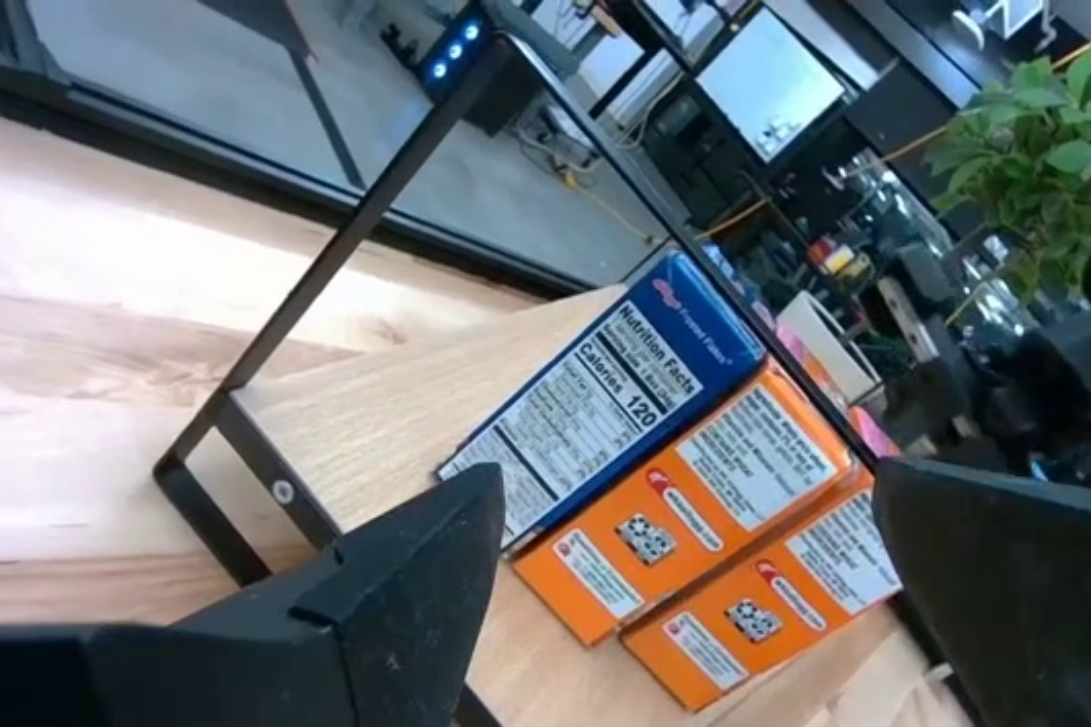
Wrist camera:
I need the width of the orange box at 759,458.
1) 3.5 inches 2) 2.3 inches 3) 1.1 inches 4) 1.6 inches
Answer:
4)
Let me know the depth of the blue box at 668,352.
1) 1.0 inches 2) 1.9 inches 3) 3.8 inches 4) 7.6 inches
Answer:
4)
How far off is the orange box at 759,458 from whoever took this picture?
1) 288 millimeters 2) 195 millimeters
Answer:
2)
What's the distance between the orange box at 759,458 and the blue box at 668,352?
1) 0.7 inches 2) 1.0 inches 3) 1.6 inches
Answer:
3)
